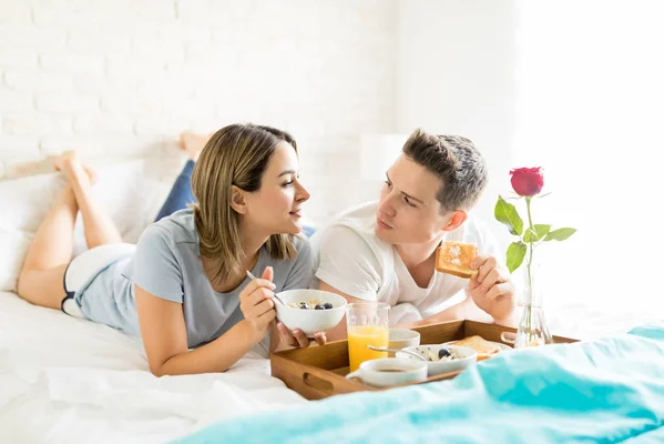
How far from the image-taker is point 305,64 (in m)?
3.76

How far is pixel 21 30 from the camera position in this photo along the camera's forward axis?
2.92 meters

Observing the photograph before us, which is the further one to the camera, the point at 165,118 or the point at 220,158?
the point at 165,118

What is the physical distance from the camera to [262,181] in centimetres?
175

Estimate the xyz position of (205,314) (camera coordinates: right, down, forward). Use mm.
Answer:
(-338, 247, 1786)

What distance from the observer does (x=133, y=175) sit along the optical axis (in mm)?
2997

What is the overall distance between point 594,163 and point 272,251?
1.94 meters

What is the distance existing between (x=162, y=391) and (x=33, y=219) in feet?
5.45

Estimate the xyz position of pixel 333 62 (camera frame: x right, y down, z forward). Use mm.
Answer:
(6, -921, 3867)

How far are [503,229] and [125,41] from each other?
2.14m

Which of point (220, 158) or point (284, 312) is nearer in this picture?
point (284, 312)

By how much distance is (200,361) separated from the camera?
61.7 inches

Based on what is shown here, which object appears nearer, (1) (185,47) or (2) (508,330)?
(2) (508,330)

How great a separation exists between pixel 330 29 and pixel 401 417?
3.14 meters

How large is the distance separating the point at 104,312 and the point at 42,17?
1.55 meters

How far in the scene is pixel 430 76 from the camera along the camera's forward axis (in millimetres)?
4008

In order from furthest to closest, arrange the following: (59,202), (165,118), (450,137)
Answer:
(165,118)
(59,202)
(450,137)

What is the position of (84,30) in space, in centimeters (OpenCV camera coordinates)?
(-113, -88, 306)

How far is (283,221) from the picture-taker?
176cm

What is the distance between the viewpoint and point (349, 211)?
7.01 ft

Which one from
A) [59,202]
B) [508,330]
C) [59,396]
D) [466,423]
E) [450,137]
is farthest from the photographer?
[59,202]

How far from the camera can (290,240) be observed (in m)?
1.95

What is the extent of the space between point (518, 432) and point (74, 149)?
2609 mm
